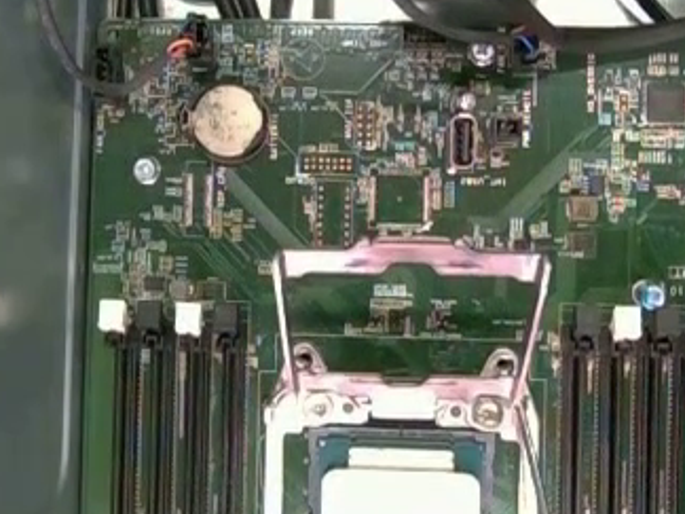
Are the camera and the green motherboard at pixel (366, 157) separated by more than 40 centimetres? no
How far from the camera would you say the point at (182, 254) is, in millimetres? ~239 millimetres
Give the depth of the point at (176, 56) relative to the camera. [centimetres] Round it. ~22 centimetres
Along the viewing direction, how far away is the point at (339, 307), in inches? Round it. ~9 inches
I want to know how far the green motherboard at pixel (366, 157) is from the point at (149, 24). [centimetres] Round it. ~7 centimetres
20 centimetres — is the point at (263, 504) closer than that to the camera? no
